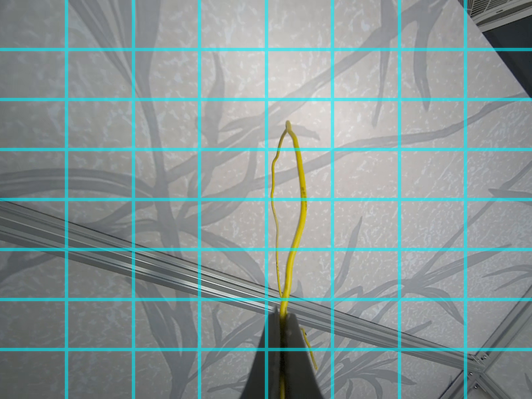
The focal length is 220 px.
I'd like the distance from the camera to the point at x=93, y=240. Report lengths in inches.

12.7

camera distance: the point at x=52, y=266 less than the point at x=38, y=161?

No.

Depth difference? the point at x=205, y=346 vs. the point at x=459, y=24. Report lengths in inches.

4.8

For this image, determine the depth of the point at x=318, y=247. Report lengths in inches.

17.0

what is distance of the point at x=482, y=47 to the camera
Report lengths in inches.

13.9

